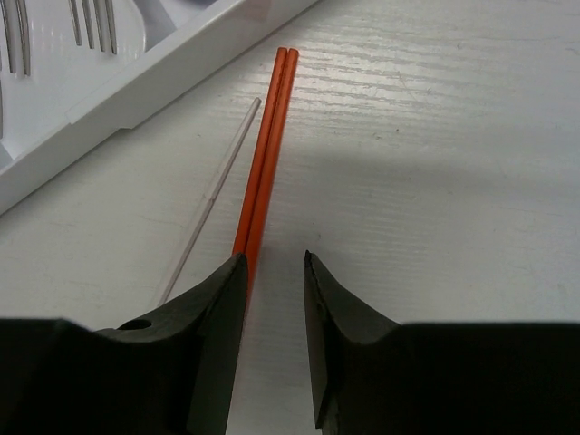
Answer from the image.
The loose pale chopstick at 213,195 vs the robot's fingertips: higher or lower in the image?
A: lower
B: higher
B
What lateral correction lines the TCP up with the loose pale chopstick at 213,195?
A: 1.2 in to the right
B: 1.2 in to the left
B
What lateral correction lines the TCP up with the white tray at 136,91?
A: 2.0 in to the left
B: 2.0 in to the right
A
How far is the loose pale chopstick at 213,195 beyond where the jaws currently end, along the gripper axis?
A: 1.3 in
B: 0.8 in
A
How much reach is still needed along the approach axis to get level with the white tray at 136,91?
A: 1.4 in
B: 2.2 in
A
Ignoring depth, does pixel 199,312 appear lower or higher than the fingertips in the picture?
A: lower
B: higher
A
